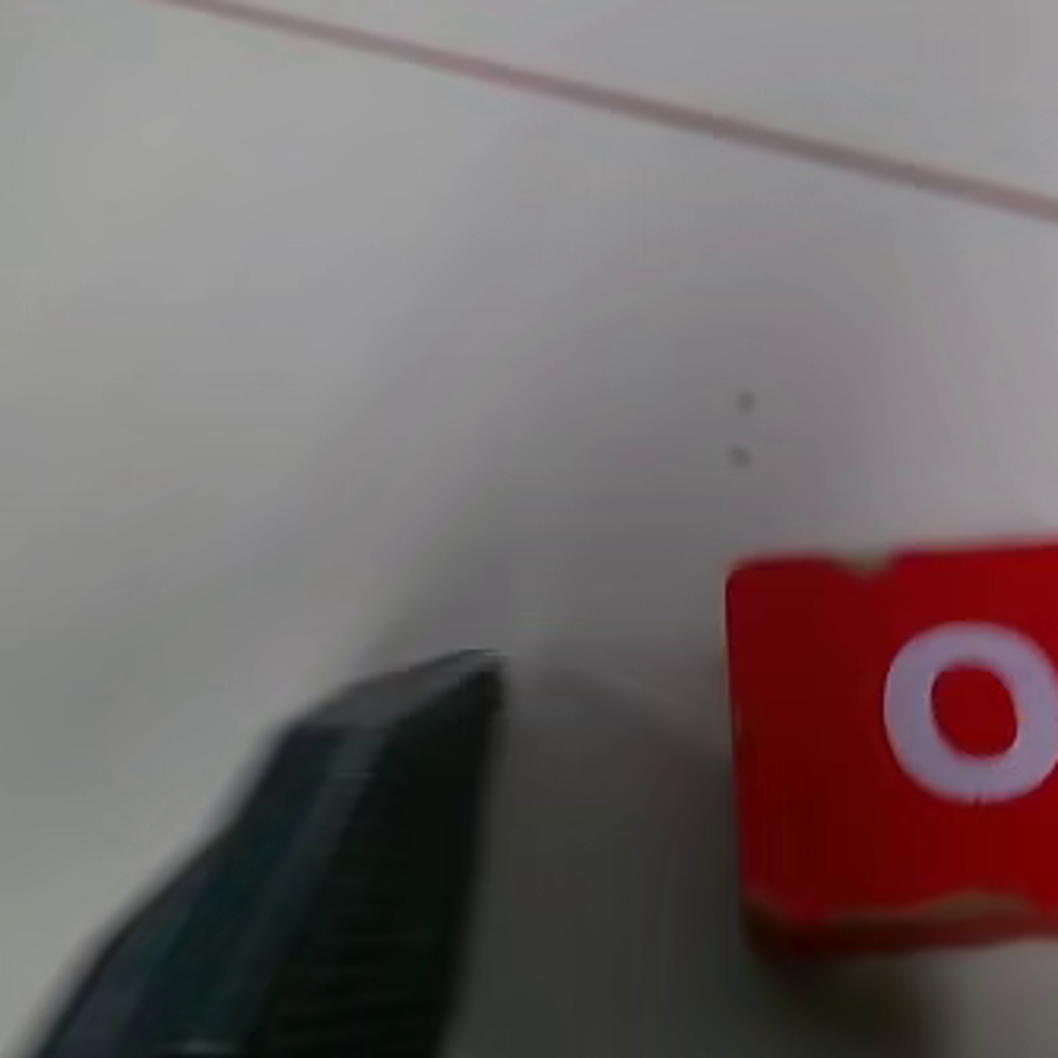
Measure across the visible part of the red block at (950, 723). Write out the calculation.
Actual size ≈ 3.0 cm
Opposite edges: (939, 549), (964, 941)
Size in pixels = sqrt((964 - 939)^2 + (941 - 549)^2) = 393 px
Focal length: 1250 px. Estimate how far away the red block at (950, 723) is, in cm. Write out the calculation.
Distance = focal length * actual size / size in pixels = 1250 * 3.0 / 393 = 9.5 cm
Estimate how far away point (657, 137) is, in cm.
14.5
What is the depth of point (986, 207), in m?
0.138
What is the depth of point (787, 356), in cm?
12.7
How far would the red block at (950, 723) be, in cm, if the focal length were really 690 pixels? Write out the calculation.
Distance = focal length * actual size / size in pixels = 690 * 3.0 / 393 = 5.3 cm
